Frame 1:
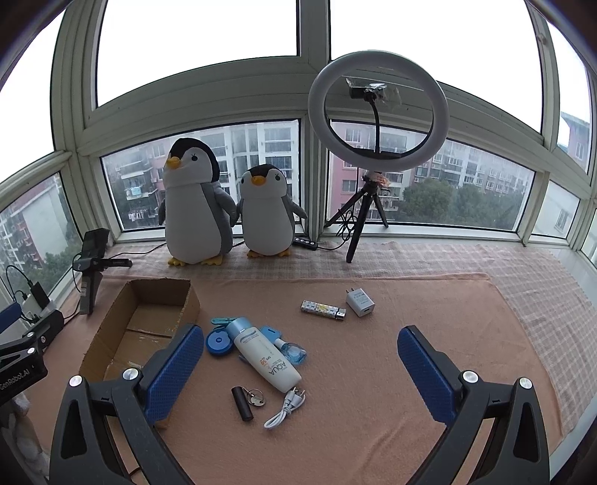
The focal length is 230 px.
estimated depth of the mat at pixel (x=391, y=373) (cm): 30.9
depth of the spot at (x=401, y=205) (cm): 62.5
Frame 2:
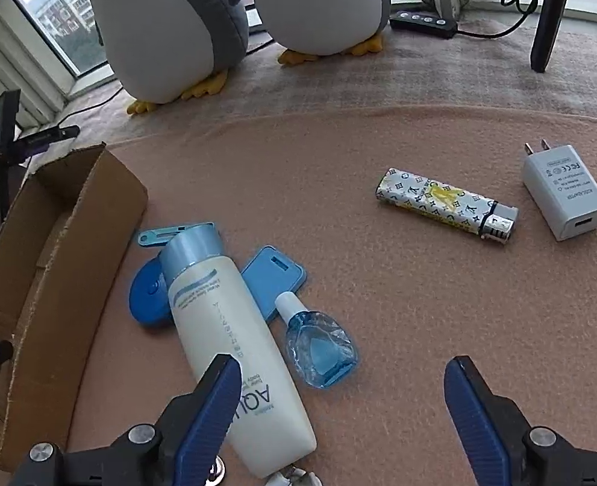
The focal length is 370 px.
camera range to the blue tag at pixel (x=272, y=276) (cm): 21.9
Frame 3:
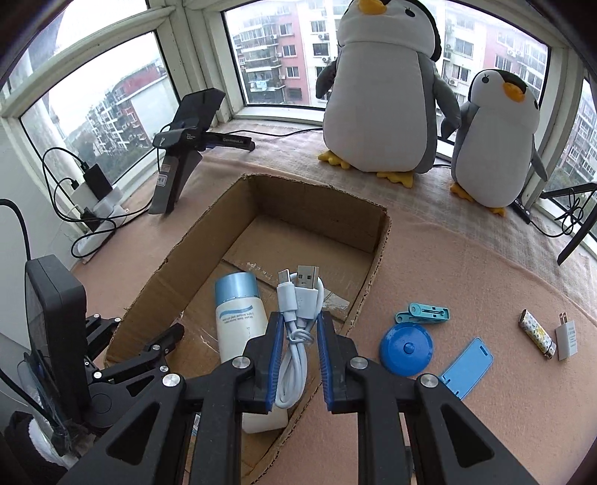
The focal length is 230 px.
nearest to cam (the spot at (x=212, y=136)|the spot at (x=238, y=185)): spot at (x=238, y=185)
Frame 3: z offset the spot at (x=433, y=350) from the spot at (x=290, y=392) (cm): 7.3
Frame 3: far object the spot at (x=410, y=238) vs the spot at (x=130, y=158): spot at (x=130, y=158)
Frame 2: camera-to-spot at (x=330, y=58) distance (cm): 33.2
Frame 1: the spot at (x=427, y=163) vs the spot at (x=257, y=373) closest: spot at (x=257, y=373)
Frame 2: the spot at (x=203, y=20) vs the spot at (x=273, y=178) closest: spot at (x=273, y=178)
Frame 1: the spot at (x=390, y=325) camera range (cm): 38.7
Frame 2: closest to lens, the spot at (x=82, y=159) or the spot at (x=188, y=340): spot at (x=188, y=340)
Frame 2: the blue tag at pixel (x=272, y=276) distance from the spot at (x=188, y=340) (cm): 6.2
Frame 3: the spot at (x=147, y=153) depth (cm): 42.9
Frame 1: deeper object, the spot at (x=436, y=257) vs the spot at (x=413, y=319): spot at (x=436, y=257)
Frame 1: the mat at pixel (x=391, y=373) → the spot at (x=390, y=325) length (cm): 9.9
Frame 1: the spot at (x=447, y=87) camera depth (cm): 36.0
